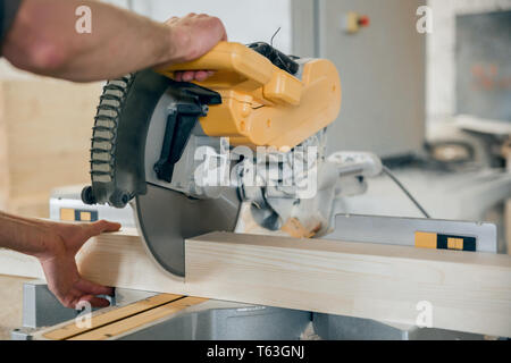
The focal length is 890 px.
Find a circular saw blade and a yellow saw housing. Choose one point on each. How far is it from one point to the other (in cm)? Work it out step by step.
Circular saw blade: at (173, 204), depth ≈ 125.8 cm
Yellow saw housing: at (264, 96), depth ≈ 117.4 cm
Offset in the image plane ≈ 19.3 cm
Depth offset = 125.8 - 117.4 = 8.4 cm
Straight-line distance = √(offset in the image plane² + depth offset²) = √(19.3² + 8.4²) = 21.0 cm
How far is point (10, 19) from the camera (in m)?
0.844
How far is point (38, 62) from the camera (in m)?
0.870
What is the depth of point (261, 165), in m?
1.381
